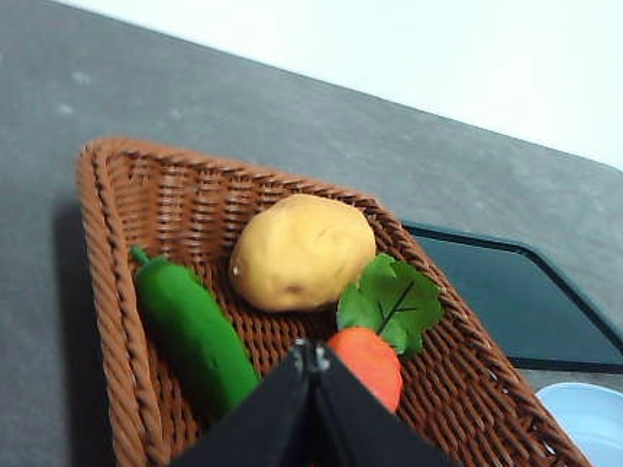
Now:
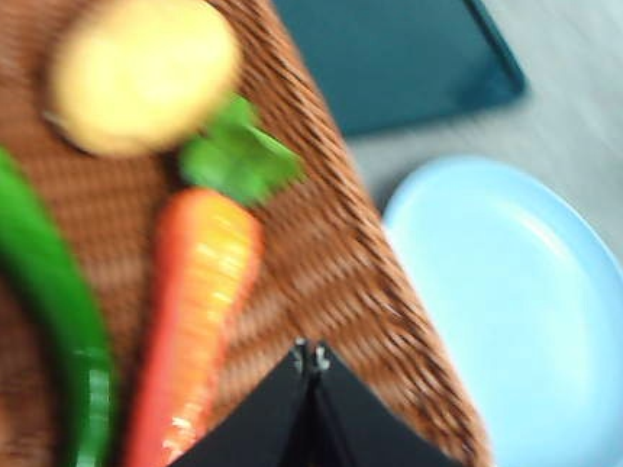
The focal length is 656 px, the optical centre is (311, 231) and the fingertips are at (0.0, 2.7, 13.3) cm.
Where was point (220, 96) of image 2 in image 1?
[367, 262]
